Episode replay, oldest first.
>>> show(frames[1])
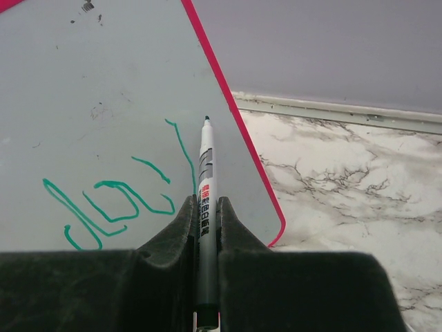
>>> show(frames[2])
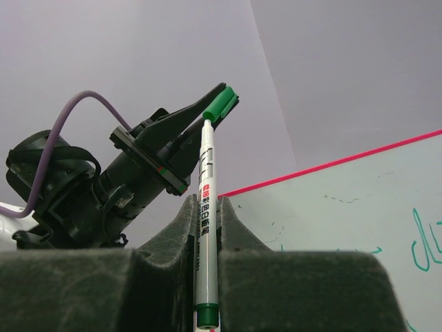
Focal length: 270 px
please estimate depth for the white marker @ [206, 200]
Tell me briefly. Around 5.2 inches.
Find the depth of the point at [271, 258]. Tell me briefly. 1.4 inches, roughly.
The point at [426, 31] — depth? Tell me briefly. Roughly 18.5 inches.
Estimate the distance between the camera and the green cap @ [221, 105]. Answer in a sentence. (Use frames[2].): It's 8.0 inches away.
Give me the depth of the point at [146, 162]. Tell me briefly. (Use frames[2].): Roughly 9.1 inches from the viewpoint.
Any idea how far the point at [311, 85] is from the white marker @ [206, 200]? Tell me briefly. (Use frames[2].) Around 28.0 inches, point to point.
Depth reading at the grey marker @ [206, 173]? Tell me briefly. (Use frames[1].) 6.0 inches or so.
